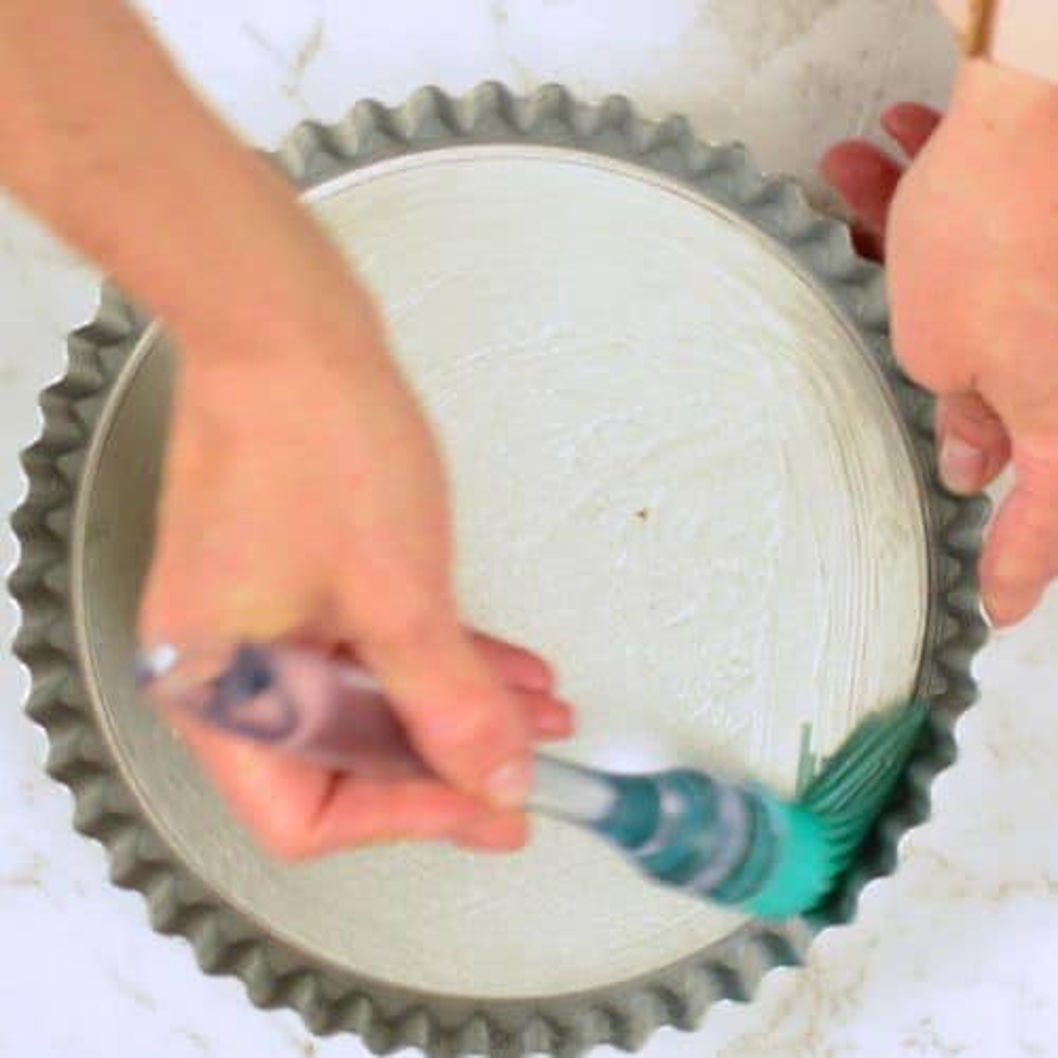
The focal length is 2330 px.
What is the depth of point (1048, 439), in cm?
61.3
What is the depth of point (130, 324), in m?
0.657
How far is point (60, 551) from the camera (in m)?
0.656
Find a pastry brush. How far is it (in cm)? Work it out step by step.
Position in the image: (602, 803)
Edge pixels: (138, 669), (862, 841)
Span in the image = √((862 - 138)² + (841 - 669)²) = 744 px
True span ≈ 18.5 cm
Distance from the camera = focal length × true span / span in the image = 2330 × 18.5 / 744 = 57.9 cm
